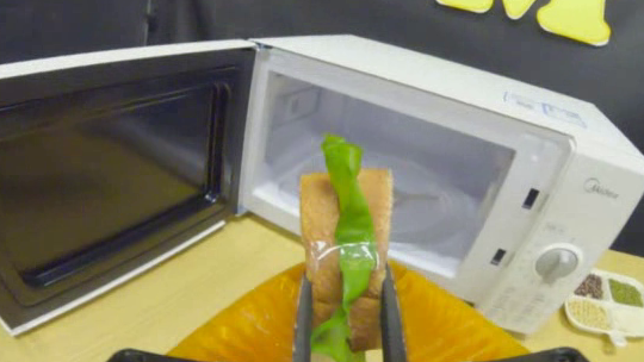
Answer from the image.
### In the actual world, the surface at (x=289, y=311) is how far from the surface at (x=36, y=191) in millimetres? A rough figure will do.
248 millimetres

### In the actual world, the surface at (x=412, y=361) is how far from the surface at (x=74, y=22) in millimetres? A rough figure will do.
1024 millimetres

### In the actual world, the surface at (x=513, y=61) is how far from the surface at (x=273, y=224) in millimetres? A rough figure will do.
540 millimetres

